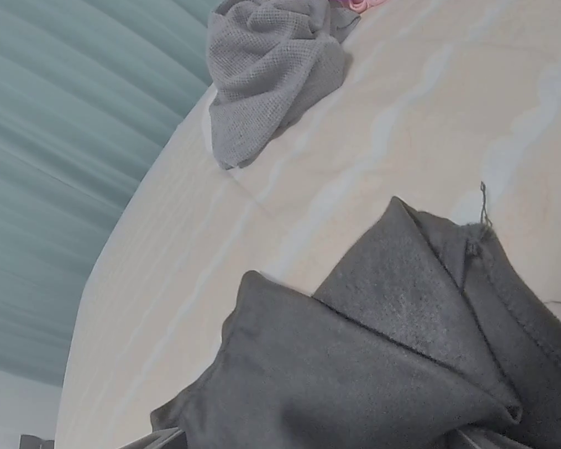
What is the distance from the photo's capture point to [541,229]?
2.97 inches

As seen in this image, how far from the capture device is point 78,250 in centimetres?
147.6

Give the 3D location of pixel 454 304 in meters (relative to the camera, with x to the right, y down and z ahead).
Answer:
(0.053, 0.023, 0.075)

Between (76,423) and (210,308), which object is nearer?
(210,308)

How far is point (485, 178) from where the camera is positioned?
0.331 ft

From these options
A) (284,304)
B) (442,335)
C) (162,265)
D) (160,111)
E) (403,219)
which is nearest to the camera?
(442,335)

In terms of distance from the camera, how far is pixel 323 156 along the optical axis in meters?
0.19

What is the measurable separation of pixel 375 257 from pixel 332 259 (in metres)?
0.03

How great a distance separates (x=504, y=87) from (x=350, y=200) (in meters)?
0.10

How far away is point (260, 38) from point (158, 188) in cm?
49.4

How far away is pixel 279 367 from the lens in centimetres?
11.6

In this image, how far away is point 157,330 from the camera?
0.26 metres

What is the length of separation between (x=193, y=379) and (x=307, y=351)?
0.366 ft

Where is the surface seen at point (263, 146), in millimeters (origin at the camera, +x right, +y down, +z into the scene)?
(-16, -74, 275)

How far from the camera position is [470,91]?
0.13 metres

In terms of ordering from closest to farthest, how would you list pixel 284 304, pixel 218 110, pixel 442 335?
pixel 442 335 → pixel 284 304 → pixel 218 110

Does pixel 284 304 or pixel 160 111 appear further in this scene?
pixel 160 111

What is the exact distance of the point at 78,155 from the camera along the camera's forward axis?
1.29m

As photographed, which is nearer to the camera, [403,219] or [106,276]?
[403,219]

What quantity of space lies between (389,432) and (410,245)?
0.211 ft

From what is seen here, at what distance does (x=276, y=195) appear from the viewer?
0.21m

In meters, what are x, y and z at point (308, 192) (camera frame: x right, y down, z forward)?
(0.018, -0.021, 0.184)

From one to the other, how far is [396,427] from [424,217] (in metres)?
0.08
